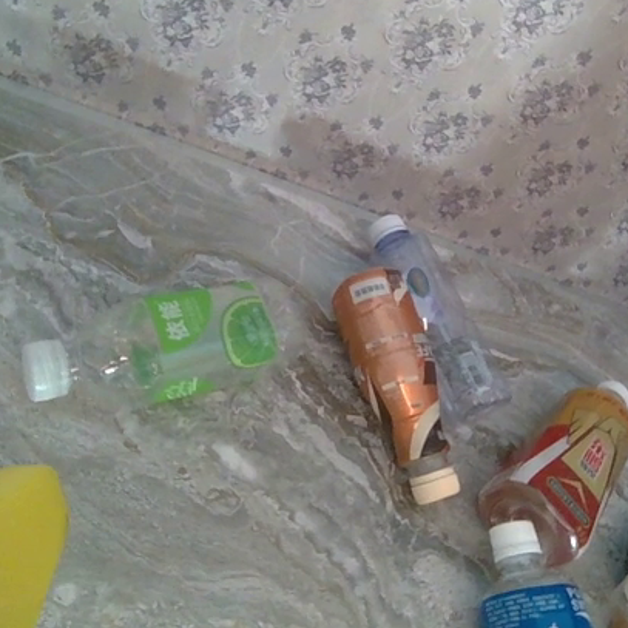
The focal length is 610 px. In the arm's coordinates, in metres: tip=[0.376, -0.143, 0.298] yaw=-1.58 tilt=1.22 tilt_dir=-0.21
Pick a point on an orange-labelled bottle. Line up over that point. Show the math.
Orange-labelled bottle: at (392, 366)
Where the gripper would land: below the picture
Gap right in the picture ~ 0.141 m
Gap up in the picture ~ 0.194 m
Picture right, in the arm's axes = (cos(yaw), sin(yaw)) = (cos(-1.58), sin(-1.58)) = (-0.009, -1.000)
Picture up, in the arm's axes = (-sin(yaw), cos(yaw)) = (1.000, -0.009)
Move = gap right * picture right + gap up * picture up = 0.141 * (-0.009, -1.000) + 0.194 * (1.000, -0.009) = (0.193, -0.143) m
Goal = tip + move = (0.376, -0.143) + (0.193, -0.143) = (0.569, -0.286) m
Distance to move = sqrt(0.193**2 + (-0.143)**2) = 0.240 m
Lined up to begin with (within 0.02 m)? 0.240 >= 0.02, so no
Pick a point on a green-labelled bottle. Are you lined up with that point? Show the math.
Green-labelled bottle: at (165, 346)
Where the gripper would land: below the picture
Gap right in the picture ~ -0.009 m
Gap up in the picture ~ 0.161 m
Picture right, in the arm's axes = (cos(yaw), sin(yaw)) = (cos(-1.58), sin(-1.58)) = (-0.009, -1.000)
Picture up, in the arm's axes = (-sin(yaw), cos(yaw)) = (1.000, -0.009)
Move = gap right * picture right + gap up * picture up = -0.009 * (-0.009, -1.000) + 0.161 * (1.000, -0.009) = (0.161, 0.008) m
Goal = tip + move = (0.376, -0.143) + (0.161, 0.008) = (0.537, -0.135) m
Distance to move = sqrt(0.161**2 + 0.008**2) = 0.161 m
Lined up (within 0.02 m)? 0.161 >= 0.02, so no
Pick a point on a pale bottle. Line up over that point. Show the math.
Pale bottle: at (435, 327)
Where the gripper would land: below the picture
Gap right in the picture ~ 0.182 m
Gap up in the picture ~ 0.241 m
Picture right, in the arm's axes = (cos(yaw), sin(yaw)) = (cos(-1.58), sin(-1.58)) = (-0.009, -1.000)
Picture up, in the arm's axes = (-sin(yaw), cos(yaw)) = (1.000, -0.009)
Move = gap right * picture right + gap up * picture up = 0.182 * (-0.009, -1.000) + 0.241 * (1.000, -0.009) = (0.239, -0.184) m
Goal = tip + move = (0.376, -0.143) + (0.239, -0.184) = (0.615, -0.327) m
Distance to move = sqrt(0.239**2 + (-0.184)**2) = 0.302 m
Lined up to begin with (within 0.02 m)? 0.302 >= 0.02, so no
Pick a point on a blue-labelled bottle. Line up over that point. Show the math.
Blue-labelled bottle: at (536, 605)
Where the gripper would land: below the picture
Gap right in the picture ~ 0.228 m
Gap up in the picture ~ 0.052 m
Picture right, in the arm's axes = (cos(yaw), sin(yaw)) = (cos(-1.58), sin(-1.58)) = (-0.009, -1.000)
Picture up, in the arm's axes = (-sin(yaw), cos(yaw)) = (1.000, -0.009)
Move = gap right * picture right + gap up * picture up = 0.228 * (-0.009, -1.000) + 0.052 * (1.000, -0.009) = (0.050, -0.228) m
Goal = tip + move = (0.376, -0.143) + (0.050, -0.228) = (0.426, -0.371) m
Distance to move = sqrt(0.050**2 + (-0.228)**2) = 0.233 m
Lined up to begin with (within 0.02 m)? 0.233 >= 0.02, so no
